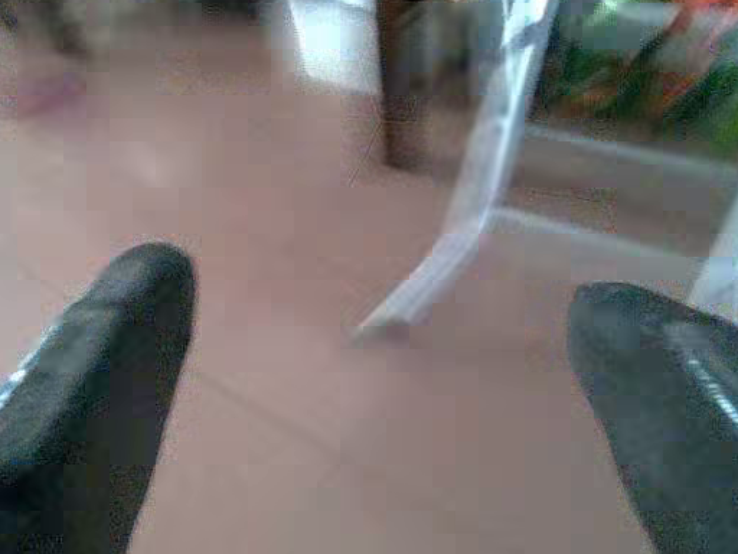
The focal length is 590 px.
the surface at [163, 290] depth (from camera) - 86 millimetres.
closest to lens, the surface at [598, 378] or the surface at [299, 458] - The surface at [598, 378].
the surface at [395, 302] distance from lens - 937 millimetres.
